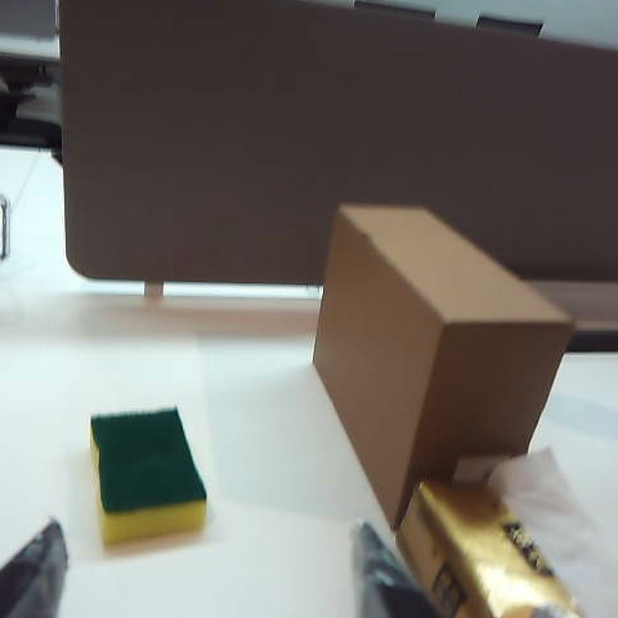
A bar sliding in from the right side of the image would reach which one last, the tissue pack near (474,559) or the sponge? the sponge
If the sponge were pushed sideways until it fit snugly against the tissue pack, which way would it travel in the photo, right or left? right
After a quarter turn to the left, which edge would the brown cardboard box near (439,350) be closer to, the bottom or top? top
